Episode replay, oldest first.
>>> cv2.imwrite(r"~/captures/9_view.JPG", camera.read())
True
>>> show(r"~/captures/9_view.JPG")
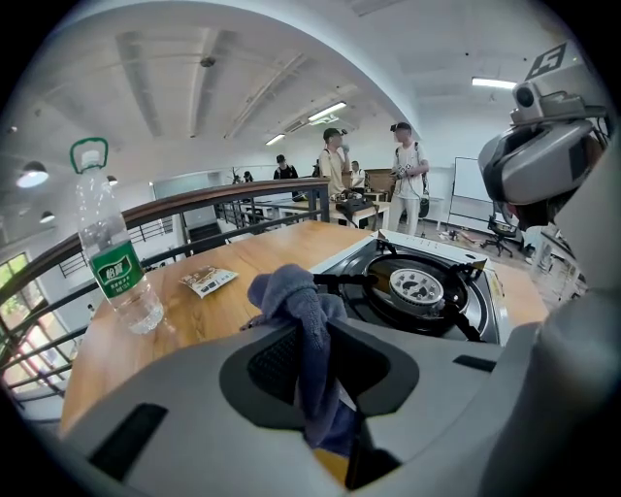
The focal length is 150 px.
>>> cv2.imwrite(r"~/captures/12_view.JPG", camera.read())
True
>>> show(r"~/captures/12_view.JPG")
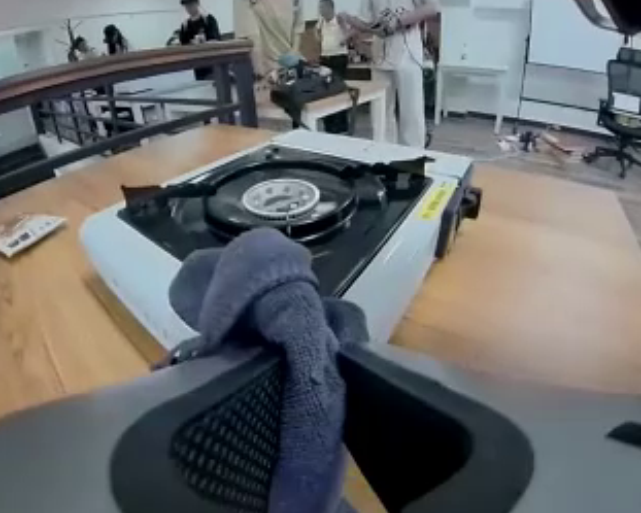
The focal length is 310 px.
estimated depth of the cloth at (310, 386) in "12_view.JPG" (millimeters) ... 93
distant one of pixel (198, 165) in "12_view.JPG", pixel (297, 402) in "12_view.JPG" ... pixel (198, 165) in "12_view.JPG"
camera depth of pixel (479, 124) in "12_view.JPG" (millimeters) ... 3323
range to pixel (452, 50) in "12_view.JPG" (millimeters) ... 3225
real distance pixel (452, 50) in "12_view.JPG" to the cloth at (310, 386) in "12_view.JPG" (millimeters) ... 4403
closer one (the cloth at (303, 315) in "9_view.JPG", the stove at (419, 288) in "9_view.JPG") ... cloth
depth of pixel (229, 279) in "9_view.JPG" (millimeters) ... 310
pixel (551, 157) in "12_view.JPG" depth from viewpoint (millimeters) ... 2517
